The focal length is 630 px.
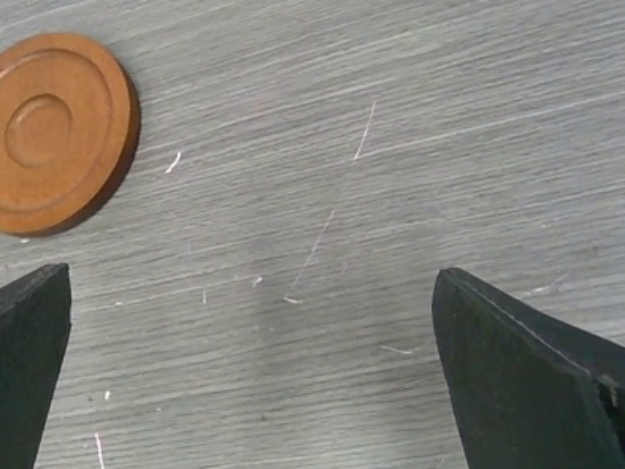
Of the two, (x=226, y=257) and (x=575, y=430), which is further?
(x=226, y=257)

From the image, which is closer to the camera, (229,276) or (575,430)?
(575,430)

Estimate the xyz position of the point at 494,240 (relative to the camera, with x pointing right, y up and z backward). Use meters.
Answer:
(0.072, -0.002, -0.258)

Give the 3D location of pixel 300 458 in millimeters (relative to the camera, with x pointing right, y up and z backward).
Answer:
(-5, -90, -256)

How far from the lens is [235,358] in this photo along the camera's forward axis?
0.27 metres

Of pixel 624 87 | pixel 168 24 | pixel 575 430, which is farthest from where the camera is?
pixel 168 24

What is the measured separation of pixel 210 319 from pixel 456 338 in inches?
6.27

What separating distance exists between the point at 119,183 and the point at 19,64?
9.3 centimetres

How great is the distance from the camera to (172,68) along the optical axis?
12.11 inches

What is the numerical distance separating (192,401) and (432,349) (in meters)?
0.10

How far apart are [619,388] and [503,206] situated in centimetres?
18.8

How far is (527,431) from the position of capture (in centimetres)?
10.3

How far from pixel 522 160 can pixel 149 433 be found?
0.644ft

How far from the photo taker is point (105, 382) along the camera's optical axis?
0.28 metres

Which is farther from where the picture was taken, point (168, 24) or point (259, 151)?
point (168, 24)

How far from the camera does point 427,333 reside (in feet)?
0.84

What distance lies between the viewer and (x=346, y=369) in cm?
25.9

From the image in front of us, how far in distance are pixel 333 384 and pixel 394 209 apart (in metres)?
0.08

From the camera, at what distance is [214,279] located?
0.28m

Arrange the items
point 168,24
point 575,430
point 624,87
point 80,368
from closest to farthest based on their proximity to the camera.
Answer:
point 575,430 < point 624,87 < point 80,368 < point 168,24

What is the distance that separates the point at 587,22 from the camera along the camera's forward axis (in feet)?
0.88

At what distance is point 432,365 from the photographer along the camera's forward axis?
0.830ft

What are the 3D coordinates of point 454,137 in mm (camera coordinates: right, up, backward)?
(60, 42, -270)
